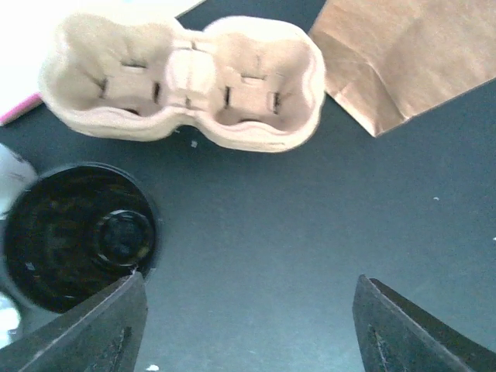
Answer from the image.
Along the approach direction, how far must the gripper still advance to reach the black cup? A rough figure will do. 5 in
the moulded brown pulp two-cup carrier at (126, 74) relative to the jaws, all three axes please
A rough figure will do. 4 in left, 2 in up, 8 in forward
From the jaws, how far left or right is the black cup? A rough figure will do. 5 in left
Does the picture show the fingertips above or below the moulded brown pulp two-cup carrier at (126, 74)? below
